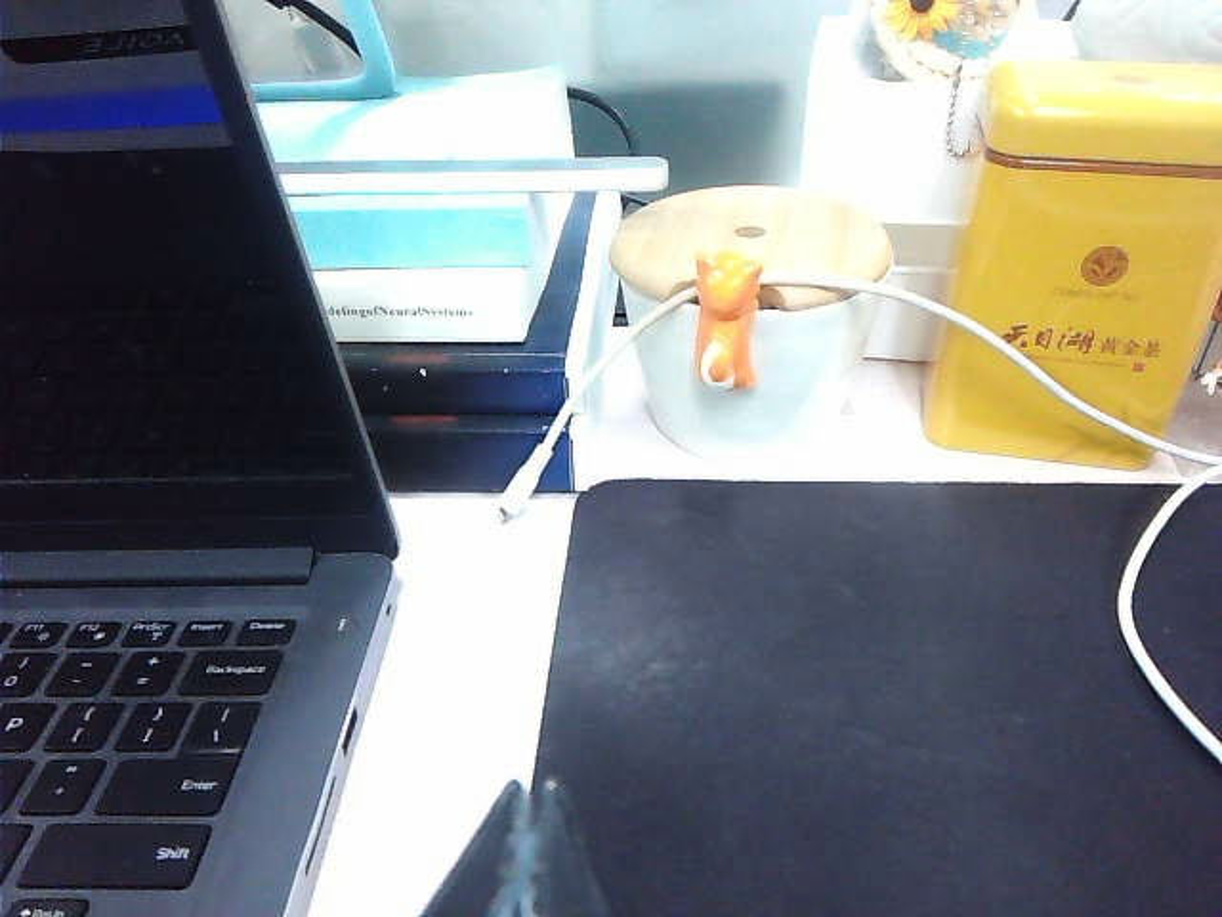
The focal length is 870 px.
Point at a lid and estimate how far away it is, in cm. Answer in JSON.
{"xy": [795, 230], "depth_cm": 33.3}
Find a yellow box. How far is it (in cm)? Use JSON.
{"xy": [1093, 239], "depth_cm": 29.2}
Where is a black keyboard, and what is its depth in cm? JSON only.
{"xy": [128, 721], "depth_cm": 23.8}
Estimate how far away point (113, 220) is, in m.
0.207
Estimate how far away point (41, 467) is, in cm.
26.2
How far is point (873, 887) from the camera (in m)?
0.211
